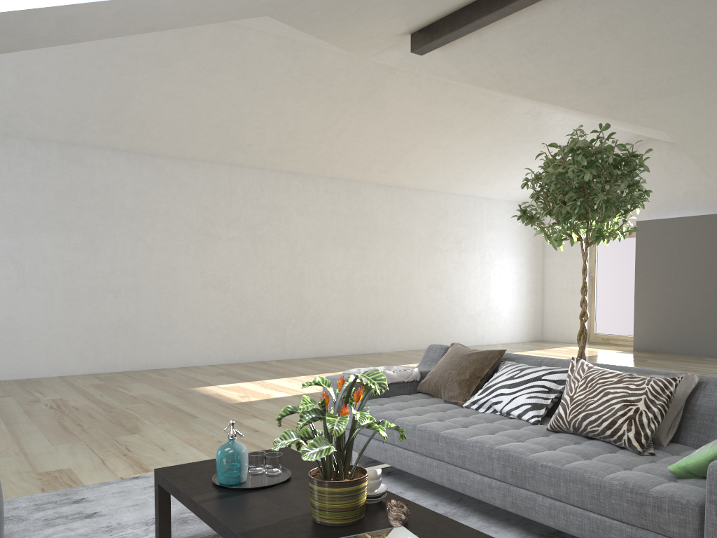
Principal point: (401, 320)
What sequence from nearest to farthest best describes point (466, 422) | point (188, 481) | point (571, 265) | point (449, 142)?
point (188, 481)
point (466, 422)
point (449, 142)
point (571, 265)

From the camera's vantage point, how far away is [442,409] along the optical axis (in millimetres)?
3419

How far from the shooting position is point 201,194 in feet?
27.5

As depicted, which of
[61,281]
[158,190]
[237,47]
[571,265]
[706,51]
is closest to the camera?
[706,51]

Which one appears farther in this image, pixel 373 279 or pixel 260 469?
pixel 373 279

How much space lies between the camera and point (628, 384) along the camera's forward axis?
8.66ft

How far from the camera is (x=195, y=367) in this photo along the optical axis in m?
8.32

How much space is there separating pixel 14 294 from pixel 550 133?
25.5 feet

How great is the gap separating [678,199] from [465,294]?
3941 mm

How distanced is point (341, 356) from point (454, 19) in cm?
530

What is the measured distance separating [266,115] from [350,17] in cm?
331

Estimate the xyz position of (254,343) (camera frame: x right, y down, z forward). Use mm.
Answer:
(-2119, 332, 8958)

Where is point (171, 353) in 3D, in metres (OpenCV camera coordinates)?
(-3.05, 0.44, 8.25)

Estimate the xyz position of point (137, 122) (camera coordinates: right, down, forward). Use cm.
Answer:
(-310, -233, 730)

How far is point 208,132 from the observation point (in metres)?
7.79

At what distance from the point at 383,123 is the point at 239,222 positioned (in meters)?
2.43

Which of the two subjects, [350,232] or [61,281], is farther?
[350,232]

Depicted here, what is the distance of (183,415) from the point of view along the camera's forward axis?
17.0 ft

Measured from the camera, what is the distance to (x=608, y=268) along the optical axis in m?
11.8

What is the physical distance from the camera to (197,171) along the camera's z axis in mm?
8355

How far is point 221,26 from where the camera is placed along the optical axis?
6.17 meters

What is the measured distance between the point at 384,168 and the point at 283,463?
7.68 metres

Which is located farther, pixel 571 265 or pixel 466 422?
pixel 571 265
